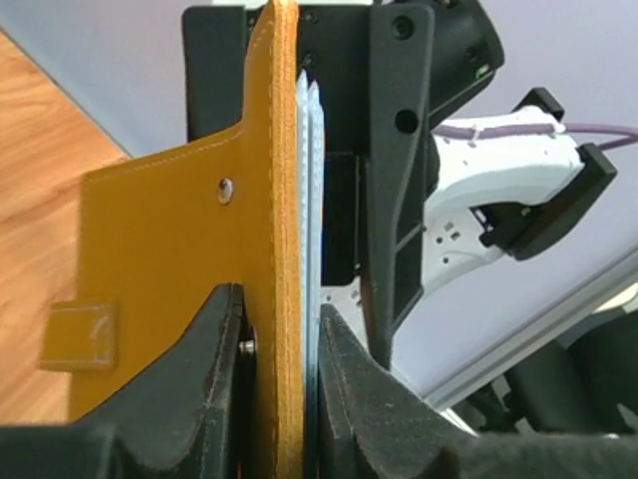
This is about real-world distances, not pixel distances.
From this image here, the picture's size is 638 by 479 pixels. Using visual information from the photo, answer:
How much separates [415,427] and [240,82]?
165 millimetres

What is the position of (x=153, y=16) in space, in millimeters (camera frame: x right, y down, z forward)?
(-224, -300, 909)

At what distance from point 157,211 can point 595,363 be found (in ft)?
9.138

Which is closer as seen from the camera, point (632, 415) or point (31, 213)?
point (31, 213)

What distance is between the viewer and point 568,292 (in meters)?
0.903

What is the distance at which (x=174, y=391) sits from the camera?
89 mm

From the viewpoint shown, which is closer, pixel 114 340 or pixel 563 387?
pixel 114 340

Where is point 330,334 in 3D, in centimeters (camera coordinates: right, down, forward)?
(0.2, 1.6, 11.5)

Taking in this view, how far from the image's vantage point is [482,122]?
47.5 centimetres

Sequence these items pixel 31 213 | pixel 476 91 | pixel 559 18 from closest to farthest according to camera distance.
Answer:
1. pixel 476 91
2. pixel 31 213
3. pixel 559 18

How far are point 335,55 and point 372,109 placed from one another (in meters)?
0.029

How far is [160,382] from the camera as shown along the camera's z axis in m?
0.093

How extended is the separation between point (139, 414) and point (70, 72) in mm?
989

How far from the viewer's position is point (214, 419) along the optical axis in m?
0.082

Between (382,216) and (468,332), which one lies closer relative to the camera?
(382,216)

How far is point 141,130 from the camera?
3.220 feet

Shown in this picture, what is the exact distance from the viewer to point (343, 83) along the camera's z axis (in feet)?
0.774

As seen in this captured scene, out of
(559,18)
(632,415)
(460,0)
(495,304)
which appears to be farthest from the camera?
(632,415)

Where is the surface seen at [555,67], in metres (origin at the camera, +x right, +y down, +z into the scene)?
(0.272, -0.198, 0.799)

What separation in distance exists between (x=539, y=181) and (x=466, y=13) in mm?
232

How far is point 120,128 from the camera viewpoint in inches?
38.89

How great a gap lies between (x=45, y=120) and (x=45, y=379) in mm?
363

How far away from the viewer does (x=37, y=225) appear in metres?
0.712
